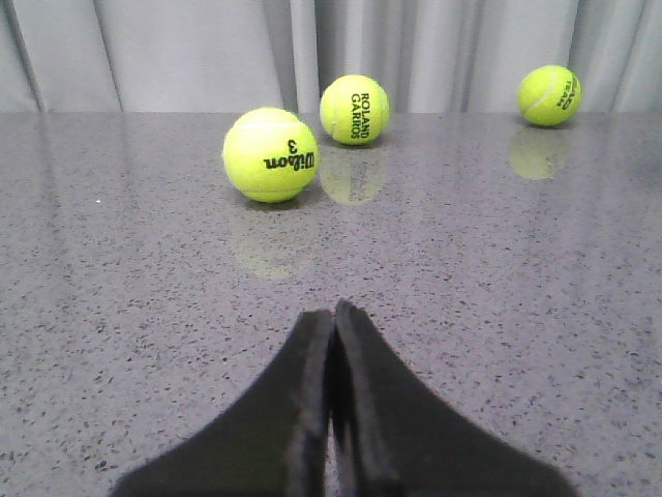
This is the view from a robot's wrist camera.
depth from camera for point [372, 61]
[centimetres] About 63 cm
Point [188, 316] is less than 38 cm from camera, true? Yes
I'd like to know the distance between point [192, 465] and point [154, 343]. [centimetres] About 19 cm
